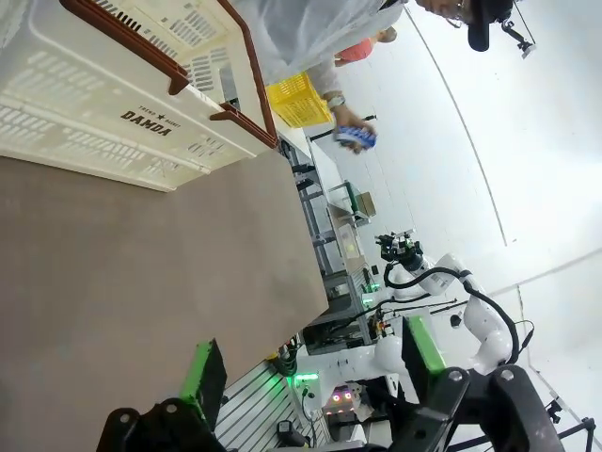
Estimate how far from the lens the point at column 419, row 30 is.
About 11.9 ft
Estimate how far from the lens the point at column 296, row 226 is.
About 4.1 ft
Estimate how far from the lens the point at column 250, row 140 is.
About 1.5 ft
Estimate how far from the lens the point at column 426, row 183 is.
About 12.6 ft
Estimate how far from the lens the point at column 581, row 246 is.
About 10.7 ft
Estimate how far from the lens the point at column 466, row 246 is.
About 12.3 ft
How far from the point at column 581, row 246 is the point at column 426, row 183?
About 7.6 ft
